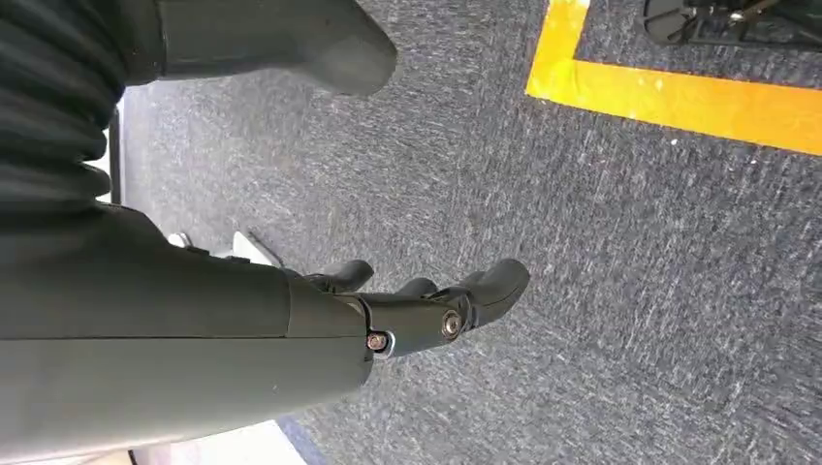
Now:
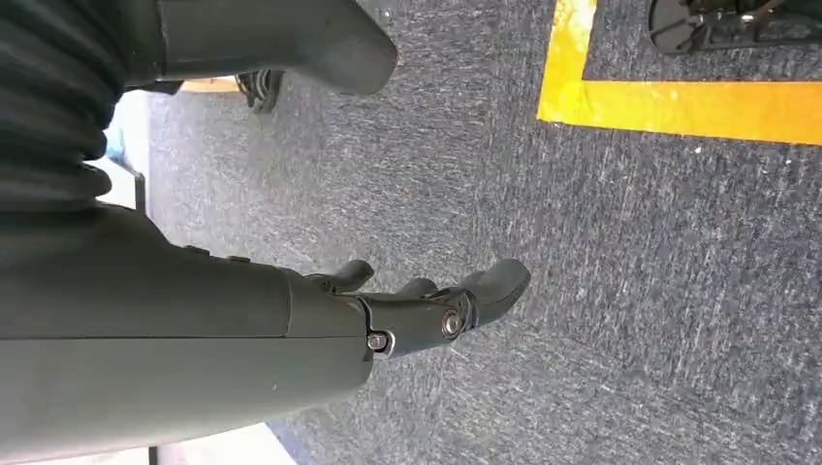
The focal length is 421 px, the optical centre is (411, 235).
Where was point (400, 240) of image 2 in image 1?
[380, 202]
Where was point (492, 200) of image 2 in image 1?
[474, 170]
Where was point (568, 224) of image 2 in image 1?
[544, 201]
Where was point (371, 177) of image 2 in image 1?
[356, 136]
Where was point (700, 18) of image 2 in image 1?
[693, 11]
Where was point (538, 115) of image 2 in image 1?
[526, 90]
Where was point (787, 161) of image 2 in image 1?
[752, 161]
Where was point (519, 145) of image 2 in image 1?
[505, 118]
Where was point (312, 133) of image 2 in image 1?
[299, 83]
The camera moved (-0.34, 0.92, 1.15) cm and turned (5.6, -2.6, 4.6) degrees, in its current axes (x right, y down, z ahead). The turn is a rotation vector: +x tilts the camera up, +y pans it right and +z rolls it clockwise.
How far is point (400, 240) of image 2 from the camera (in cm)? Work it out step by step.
Match in image 1: (380, 202)
Lens distortion: small
With the camera's turn undone = (380, 202) rotated by (-5.6, 2.6, -4.6) degrees = (398, 245)
Shift in y = 245 - 240 = 5 px, too small to triangulate
Estimated depth ≈ 85.1 cm
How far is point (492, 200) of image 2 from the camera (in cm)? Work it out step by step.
Match in image 1: (474, 170)
Lens distortion: small
With the camera's turn undone = (474, 170) rotated by (-5.6, 2.6, -4.6) degrees = (489, 206)
Shift in y = 206 - 200 = 6 px, too small to triangulate
Estimated depth ≈ 68.5 cm
